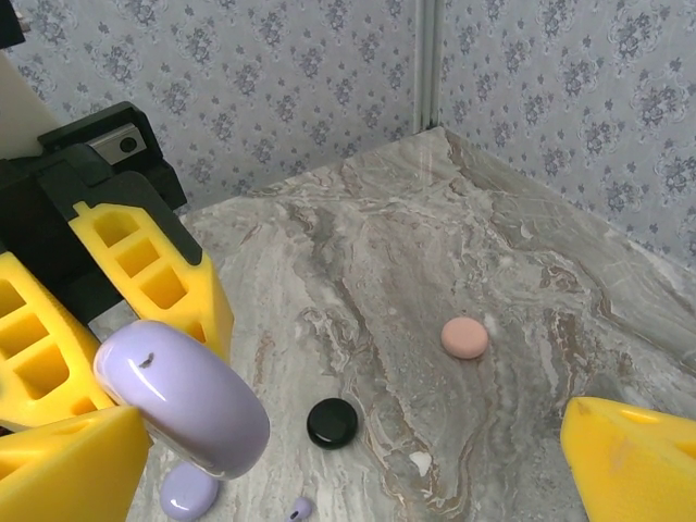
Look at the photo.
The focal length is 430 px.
1. Which direction would be a mistaken instruction for sliding from the pink round disc near (465, 337) over to the black round disc near (331, 423) in this image, right or left?
right
2. To line the pink round disc near (465, 337) up vertically with the black round disc near (331, 423) in the picture, must the pink round disc near (465, 337) slide to the left?
yes
